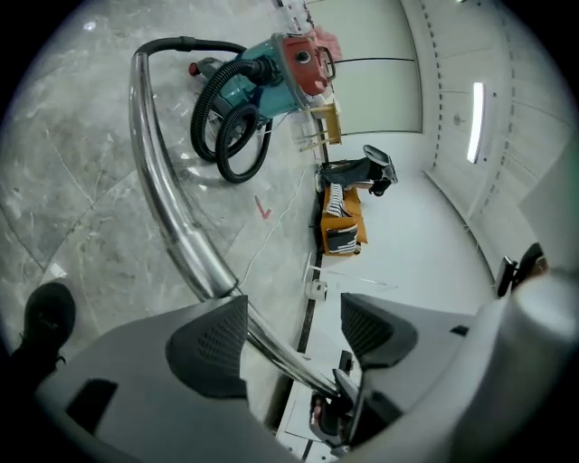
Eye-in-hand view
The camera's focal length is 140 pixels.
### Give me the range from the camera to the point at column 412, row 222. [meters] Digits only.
1.818

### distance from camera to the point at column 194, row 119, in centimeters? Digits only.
22.8

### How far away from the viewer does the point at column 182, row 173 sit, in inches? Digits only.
12.9

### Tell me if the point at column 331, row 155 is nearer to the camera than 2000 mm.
No

